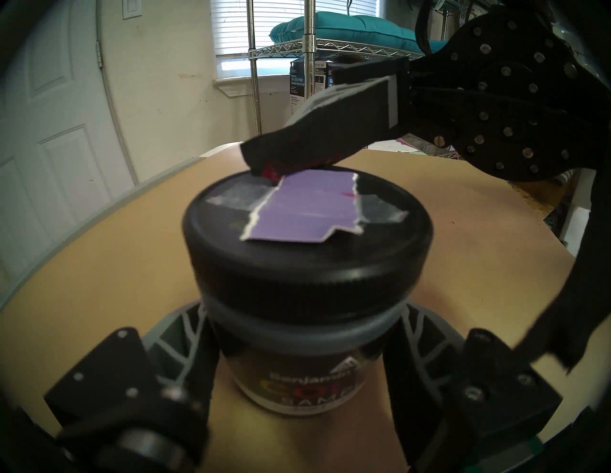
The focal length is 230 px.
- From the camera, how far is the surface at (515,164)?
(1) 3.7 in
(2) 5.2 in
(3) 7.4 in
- 1
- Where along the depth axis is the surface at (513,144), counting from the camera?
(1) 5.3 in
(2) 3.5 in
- 2
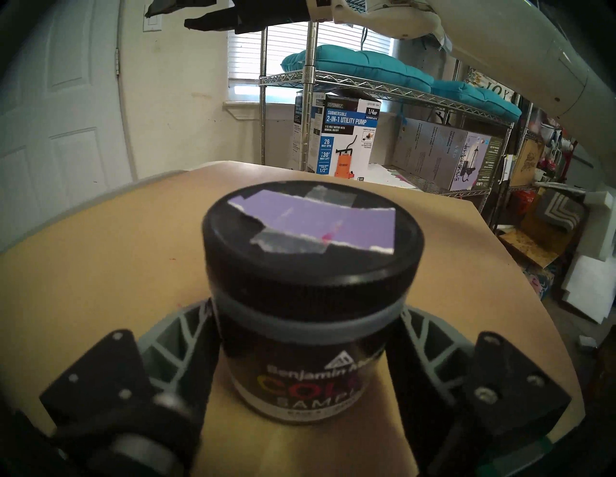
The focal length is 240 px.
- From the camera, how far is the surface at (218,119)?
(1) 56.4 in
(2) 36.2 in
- 2
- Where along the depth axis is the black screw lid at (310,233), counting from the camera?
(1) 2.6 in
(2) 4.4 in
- 1
